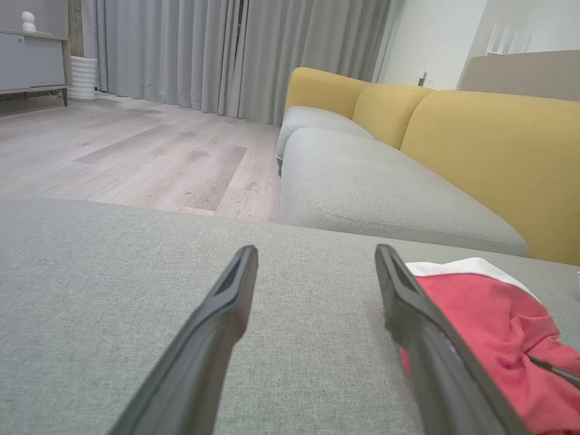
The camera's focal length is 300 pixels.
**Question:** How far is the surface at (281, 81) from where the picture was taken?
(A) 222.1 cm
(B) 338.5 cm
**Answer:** B

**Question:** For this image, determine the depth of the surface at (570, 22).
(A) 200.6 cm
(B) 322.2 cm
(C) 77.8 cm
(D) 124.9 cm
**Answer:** D

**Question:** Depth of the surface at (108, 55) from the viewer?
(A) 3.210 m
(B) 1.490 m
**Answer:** A

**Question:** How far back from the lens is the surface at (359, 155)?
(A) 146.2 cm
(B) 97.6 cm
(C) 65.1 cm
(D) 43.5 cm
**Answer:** B

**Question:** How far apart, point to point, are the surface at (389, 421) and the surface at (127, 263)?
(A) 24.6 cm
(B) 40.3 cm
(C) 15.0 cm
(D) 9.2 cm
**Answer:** A

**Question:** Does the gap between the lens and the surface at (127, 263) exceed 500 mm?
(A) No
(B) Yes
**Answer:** A

